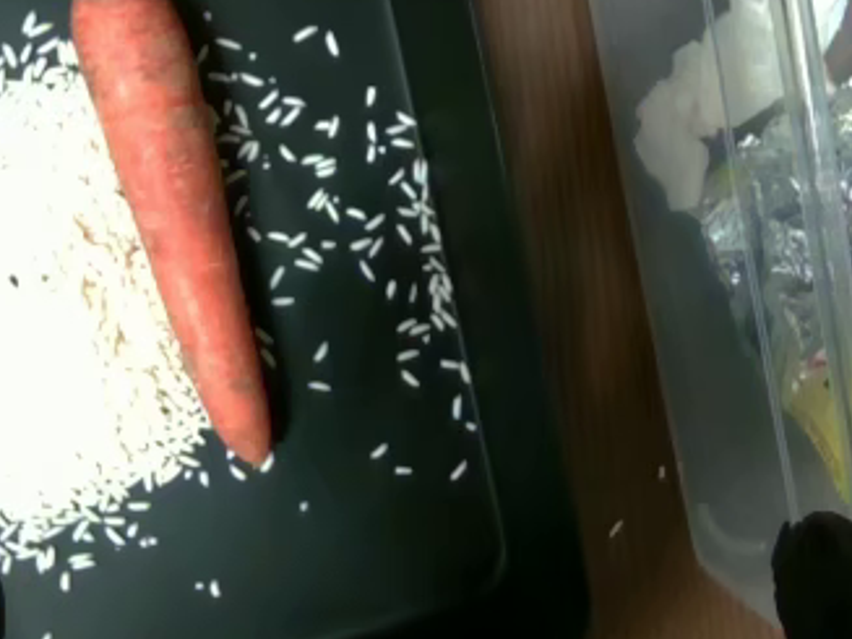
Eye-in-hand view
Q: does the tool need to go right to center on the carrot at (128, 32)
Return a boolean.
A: False
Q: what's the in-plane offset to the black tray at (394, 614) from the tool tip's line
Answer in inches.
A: 0.2 to the right, then 5.7 down
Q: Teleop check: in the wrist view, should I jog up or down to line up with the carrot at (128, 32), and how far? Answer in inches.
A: 1.2 up
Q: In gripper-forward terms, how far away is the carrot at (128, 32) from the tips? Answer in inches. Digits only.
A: 5.9
